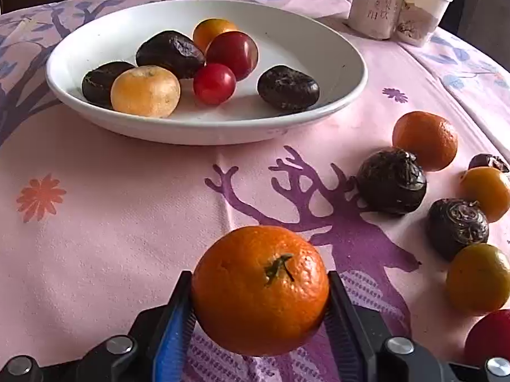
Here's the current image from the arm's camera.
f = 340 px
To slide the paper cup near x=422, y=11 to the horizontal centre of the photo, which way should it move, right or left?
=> left
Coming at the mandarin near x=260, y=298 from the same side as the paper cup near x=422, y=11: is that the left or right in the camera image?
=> right
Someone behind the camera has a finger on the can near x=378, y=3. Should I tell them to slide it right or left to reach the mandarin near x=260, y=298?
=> left
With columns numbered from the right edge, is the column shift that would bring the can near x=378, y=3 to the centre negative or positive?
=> positive
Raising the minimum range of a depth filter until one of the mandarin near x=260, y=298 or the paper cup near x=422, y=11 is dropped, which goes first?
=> the mandarin
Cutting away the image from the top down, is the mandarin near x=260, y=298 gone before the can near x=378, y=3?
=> no
